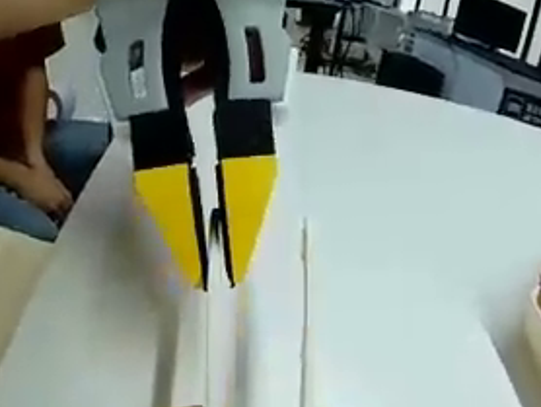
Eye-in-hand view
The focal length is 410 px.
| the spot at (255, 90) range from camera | 15.4 cm |
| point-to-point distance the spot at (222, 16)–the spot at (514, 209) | 35.2 cm |
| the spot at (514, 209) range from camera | 36.8 cm |
